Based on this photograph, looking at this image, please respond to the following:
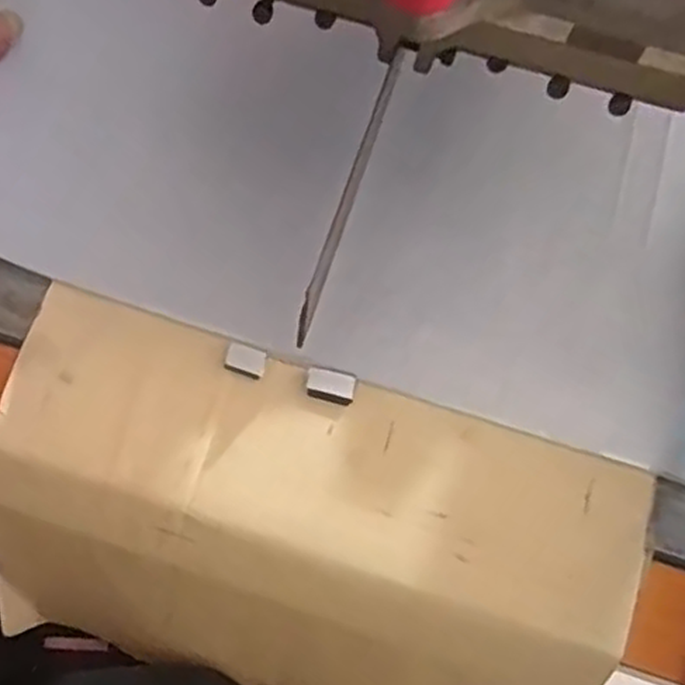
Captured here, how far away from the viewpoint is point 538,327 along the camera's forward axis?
405 millimetres

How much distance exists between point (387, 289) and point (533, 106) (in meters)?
0.139

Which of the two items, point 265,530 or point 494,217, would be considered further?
point 494,217

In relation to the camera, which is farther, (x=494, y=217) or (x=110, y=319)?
(x=494, y=217)

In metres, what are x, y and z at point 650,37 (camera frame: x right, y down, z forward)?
(0.123, -0.122, 0.347)

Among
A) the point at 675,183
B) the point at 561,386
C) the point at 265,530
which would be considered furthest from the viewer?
the point at 675,183

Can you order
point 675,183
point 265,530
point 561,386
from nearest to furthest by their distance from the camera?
1. point 265,530
2. point 561,386
3. point 675,183

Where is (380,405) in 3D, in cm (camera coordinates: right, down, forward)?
(1.8, 3.1, 37.8)

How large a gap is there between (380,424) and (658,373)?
0.138 meters

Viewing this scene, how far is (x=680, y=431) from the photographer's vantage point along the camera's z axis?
0.391 meters

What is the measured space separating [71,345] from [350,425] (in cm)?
14.3

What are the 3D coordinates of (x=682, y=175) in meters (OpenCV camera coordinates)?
(0.180, -0.088, 0.455)

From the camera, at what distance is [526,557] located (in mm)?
360

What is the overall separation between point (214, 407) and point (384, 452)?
84 millimetres

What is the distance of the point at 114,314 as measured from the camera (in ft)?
1.261

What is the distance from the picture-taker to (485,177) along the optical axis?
43.8cm

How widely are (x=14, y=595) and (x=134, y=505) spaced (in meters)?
0.126

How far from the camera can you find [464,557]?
1.180 ft

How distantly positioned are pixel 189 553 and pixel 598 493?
193 millimetres

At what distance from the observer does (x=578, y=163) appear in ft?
1.469

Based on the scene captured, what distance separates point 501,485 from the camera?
0.370 metres

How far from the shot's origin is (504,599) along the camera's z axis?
0.356 m

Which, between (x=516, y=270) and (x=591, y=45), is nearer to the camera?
(x=591, y=45)
